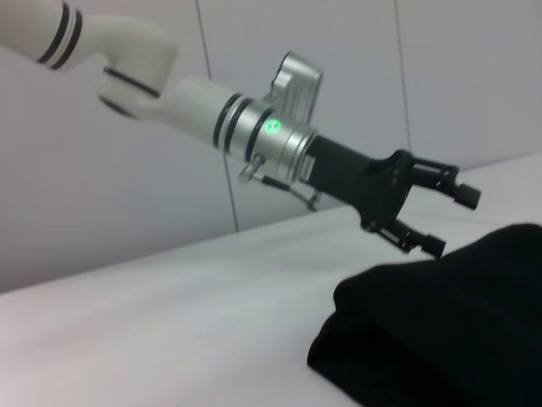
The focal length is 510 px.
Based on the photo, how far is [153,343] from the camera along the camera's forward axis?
460 millimetres

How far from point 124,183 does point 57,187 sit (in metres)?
0.100

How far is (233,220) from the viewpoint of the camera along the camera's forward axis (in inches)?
36.23

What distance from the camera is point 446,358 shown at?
342mm

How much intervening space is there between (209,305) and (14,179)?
0.415 metres

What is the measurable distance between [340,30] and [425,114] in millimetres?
261

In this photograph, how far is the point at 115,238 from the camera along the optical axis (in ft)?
2.738

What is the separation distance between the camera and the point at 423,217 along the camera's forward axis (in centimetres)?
76.3

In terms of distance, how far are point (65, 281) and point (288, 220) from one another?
0.410 metres

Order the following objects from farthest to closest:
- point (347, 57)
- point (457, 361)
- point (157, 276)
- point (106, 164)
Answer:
point (347, 57), point (106, 164), point (157, 276), point (457, 361)

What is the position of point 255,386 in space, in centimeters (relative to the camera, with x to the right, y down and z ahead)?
(-1.5, 12.6, 35.7)

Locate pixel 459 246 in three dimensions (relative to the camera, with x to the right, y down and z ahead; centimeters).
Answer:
(21.1, 4.8, 59.5)

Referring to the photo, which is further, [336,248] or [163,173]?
[163,173]

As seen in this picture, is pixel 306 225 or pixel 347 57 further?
pixel 347 57

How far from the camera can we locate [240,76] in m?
0.893

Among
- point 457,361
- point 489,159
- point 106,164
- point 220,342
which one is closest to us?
point 457,361

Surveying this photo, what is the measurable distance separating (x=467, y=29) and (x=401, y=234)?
78.4cm

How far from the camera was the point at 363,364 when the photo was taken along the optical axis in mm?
350

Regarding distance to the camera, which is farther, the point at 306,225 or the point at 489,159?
the point at 489,159

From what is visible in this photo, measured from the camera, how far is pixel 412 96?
41.75 inches

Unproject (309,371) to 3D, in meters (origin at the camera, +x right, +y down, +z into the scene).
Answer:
(0.023, 0.118, 0.363)

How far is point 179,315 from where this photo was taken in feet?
1.701

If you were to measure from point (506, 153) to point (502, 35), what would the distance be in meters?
0.262
